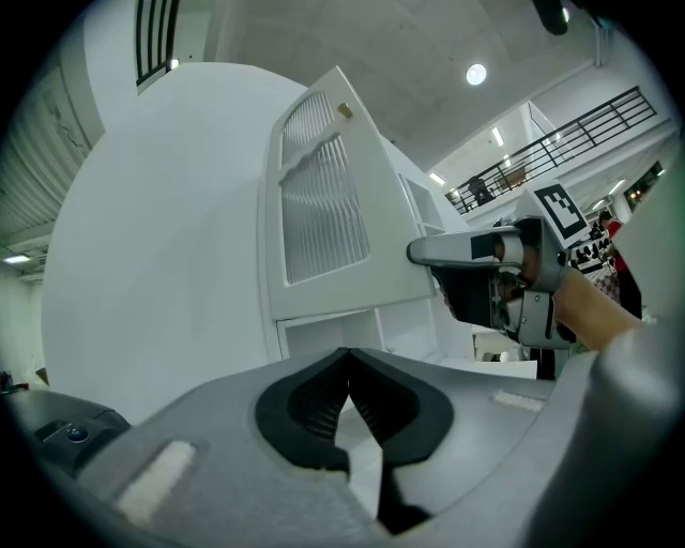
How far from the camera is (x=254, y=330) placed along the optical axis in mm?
486

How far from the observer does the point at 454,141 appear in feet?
11.022

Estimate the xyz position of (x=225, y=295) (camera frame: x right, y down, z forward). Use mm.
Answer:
(-394, 81, 466)

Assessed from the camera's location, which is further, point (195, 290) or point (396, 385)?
point (195, 290)

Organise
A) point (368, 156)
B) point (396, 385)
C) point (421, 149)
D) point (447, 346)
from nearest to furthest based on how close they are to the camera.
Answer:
point (396, 385)
point (368, 156)
point (447, 346)
point (421, 149)

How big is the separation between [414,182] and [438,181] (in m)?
5.417

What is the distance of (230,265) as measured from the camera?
19.48 inches

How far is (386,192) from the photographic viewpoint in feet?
0.520

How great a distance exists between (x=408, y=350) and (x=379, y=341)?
0.503 meters

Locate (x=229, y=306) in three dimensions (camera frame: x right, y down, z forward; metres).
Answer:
(-0.378, 0.116, 0.465)

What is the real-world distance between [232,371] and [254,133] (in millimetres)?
1110

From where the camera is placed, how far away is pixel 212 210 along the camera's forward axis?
49.3 cm

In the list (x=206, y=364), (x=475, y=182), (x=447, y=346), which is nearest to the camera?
(x=206, y=364)

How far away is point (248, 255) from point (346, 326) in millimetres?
444

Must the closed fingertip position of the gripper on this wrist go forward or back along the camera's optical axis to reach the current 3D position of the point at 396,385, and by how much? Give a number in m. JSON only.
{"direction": "back", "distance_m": 0.047}

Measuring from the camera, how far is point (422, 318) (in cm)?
93.0

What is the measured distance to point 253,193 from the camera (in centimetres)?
58.9

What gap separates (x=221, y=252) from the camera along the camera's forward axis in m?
0.487

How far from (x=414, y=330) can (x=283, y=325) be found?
0.804 m

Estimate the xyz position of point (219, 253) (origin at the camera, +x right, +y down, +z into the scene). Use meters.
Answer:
(-0.433, -0.065, 0.484)

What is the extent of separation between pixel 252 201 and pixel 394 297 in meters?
0.679

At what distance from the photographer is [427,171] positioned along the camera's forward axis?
4.416 meters

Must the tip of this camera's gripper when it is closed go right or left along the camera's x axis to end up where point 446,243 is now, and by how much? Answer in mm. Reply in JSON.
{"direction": "right", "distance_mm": 79}

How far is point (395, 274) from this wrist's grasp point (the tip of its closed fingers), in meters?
0.078

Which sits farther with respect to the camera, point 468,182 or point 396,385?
point 468,182

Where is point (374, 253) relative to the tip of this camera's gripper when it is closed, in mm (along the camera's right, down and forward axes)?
(23, -72, 52)
